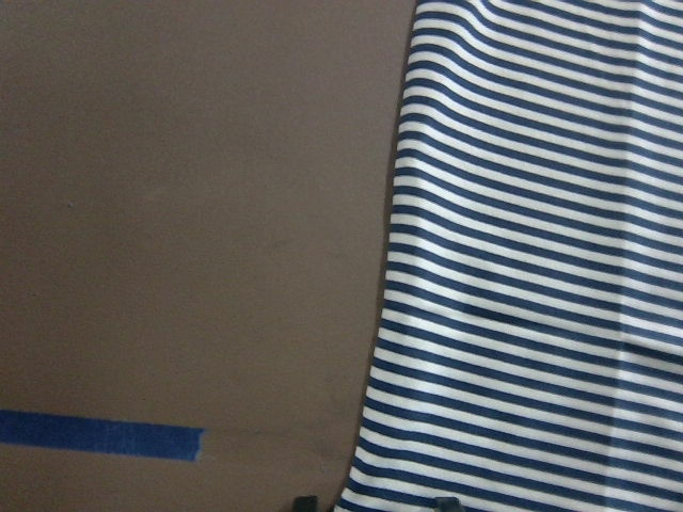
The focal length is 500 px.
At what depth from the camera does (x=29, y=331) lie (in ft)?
0.526

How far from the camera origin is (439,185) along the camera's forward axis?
0.581ft

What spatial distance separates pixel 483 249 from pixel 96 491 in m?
0.150

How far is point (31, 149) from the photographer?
16.9cm

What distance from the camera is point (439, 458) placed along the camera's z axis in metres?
0.163

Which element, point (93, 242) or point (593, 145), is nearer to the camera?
point (93, 242)

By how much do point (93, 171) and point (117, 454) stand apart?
94mm

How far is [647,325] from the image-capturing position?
0.175 metres

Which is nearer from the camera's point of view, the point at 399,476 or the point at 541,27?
the point at 399,476

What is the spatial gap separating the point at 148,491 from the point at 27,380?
5.3cm

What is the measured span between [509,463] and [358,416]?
0.053 meters

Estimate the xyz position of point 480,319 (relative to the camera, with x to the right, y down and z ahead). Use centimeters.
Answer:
(4.8, 2.1, 17.2)

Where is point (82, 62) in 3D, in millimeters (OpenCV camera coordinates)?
(-92, -70, 175)

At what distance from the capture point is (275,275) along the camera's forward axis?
0.169 metres

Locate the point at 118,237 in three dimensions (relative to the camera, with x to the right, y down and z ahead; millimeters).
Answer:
(-75, -7, 167)

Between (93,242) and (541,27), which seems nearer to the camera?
(93,242)

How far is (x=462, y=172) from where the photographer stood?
0.180 meters

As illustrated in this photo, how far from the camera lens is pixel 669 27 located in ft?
0.647

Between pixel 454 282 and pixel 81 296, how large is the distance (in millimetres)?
125

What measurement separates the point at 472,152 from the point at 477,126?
10 mm

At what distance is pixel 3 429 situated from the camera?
15.6cm
